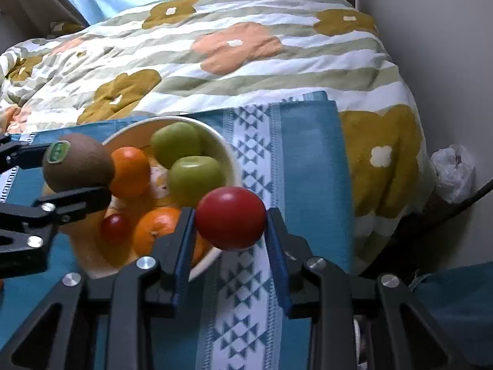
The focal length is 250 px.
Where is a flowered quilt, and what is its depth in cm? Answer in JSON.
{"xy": [251, 45], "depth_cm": 72.4}
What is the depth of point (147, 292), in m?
0.068
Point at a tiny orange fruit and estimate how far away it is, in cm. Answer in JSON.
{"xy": [131, 182], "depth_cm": 23.9}
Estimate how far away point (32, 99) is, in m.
0.871
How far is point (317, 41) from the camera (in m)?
0.684
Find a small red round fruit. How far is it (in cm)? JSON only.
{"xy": [231, 215], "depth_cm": 10.6}
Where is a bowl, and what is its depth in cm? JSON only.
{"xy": [137, 134], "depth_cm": 29.7}
